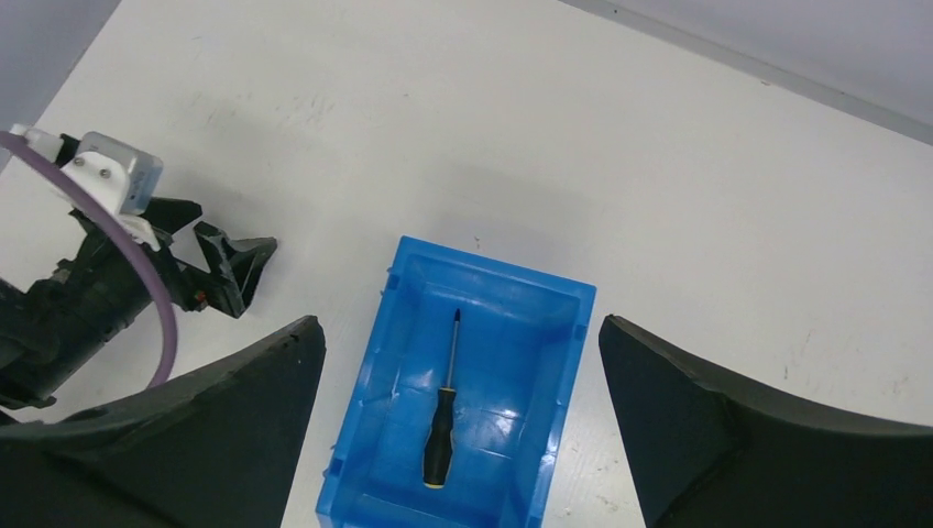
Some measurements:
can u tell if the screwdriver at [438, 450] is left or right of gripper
left
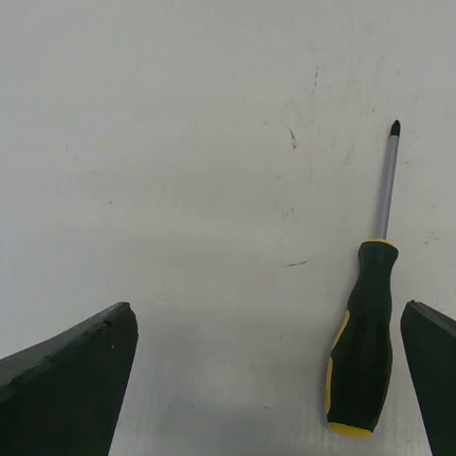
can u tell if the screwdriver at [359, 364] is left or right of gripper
right
